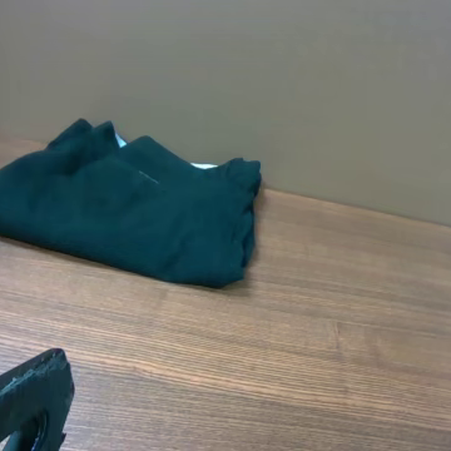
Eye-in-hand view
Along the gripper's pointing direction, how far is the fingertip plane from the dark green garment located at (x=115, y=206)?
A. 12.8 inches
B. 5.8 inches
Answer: A
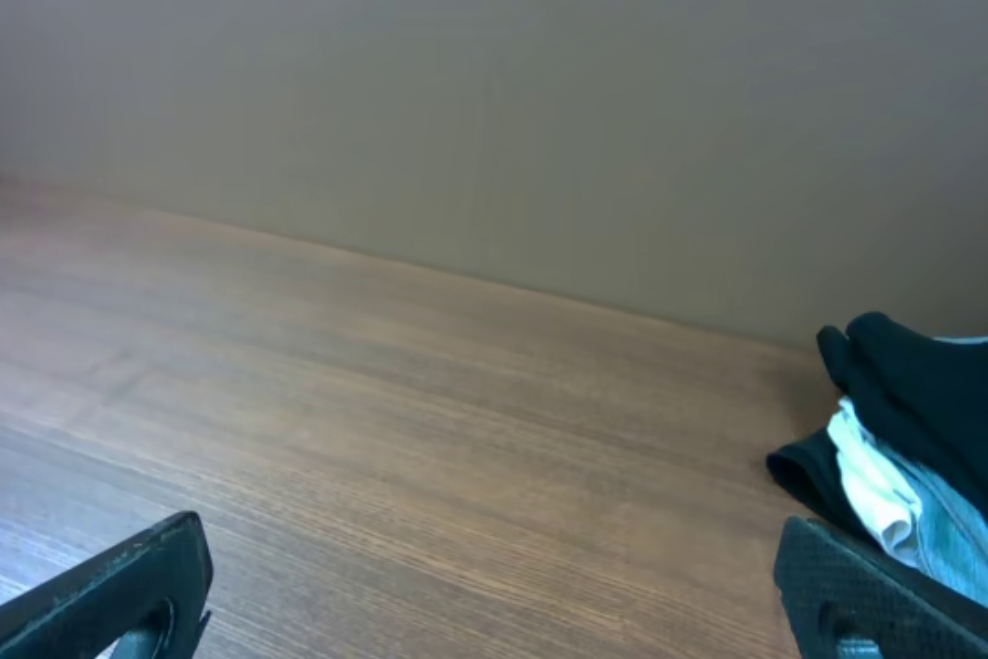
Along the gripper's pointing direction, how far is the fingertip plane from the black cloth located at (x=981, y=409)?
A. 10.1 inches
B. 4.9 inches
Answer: A
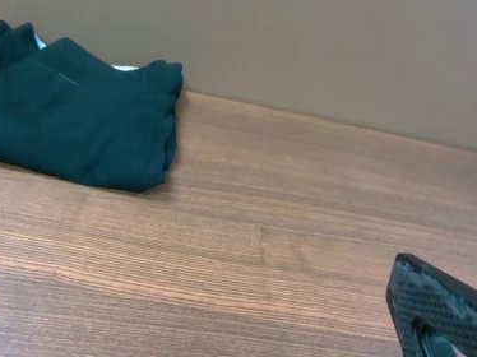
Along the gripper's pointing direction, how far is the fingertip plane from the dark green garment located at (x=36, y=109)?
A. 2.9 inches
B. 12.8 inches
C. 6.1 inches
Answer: B
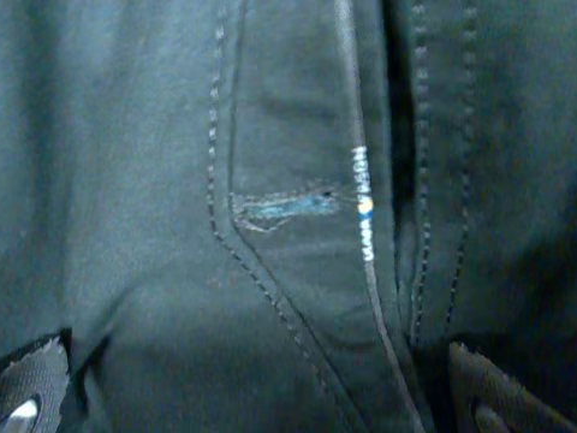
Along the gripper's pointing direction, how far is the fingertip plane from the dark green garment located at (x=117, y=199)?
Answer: 0.9 inches
